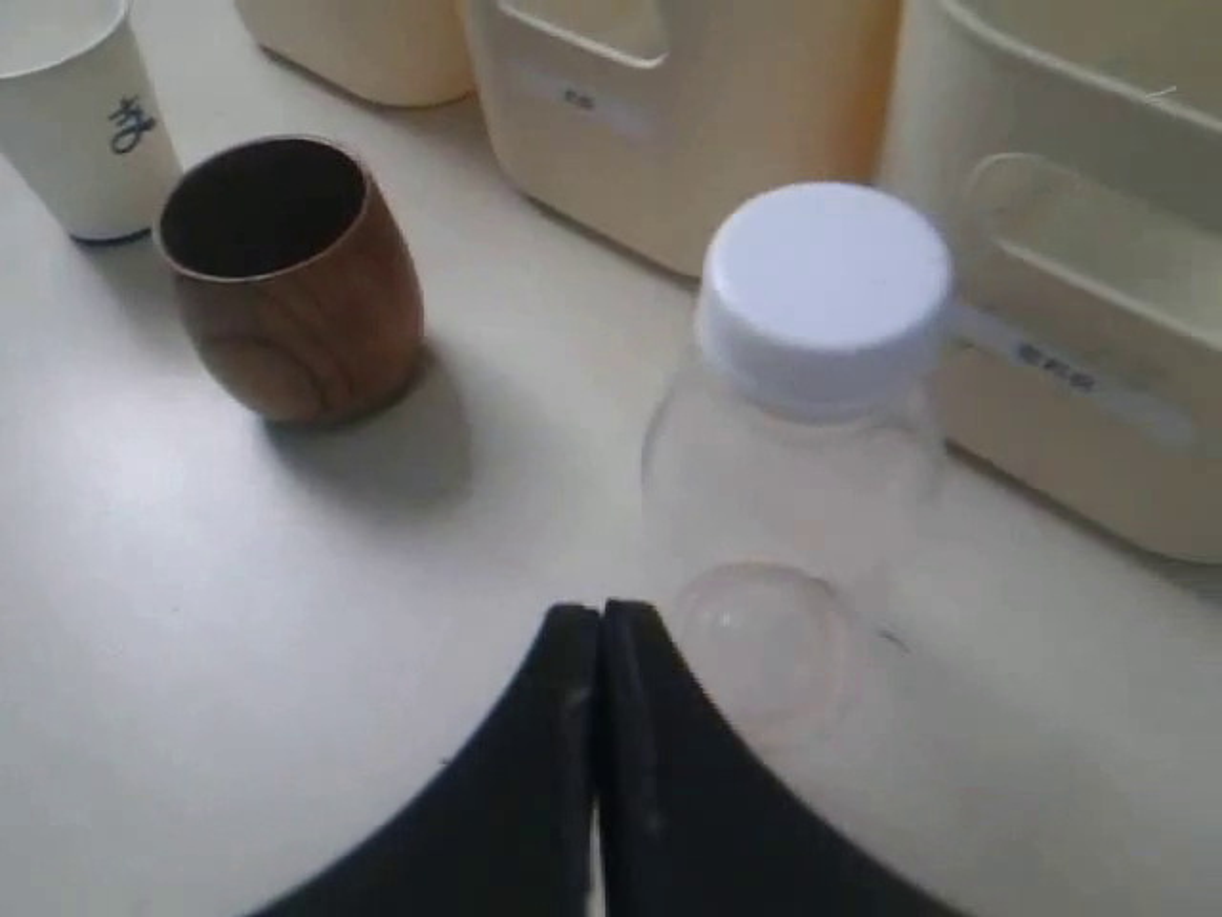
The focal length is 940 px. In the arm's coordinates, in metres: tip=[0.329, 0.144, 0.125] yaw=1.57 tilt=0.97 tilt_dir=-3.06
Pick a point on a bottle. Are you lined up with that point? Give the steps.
Bottle: pixel (821, 383)
Going straight down, the gripper lands at: (657, 876)
Offset right in the picture ≈ 0.033 m
Offset up in the picture ≈ 0.045 m
Picture right, in the arm's axes = (cos(yaw), sin(yaw)) = (cos(1.57), sin(1.57)) = (0.001, 1.000)
Picture up, in the arm's axes = (-sin(yaw), cos(yaw)) = (-1.000, 0.001)
Move = offset right × picture right + offset up × picture up = 0.033 × (0.001, 1.000) + 0.045 × (-1.000, 0.001) = (-0.045, 0.033) m
Goal = tip + move = (0.329, 0.144) + (-0.045, 0.033) = (0.284, 0.177) m
Length of the move = √((-0.045)² + 0.033²) = 0.056 m
Lined up (within 0.02 m)? 0.056 ≥ 0.02, so no
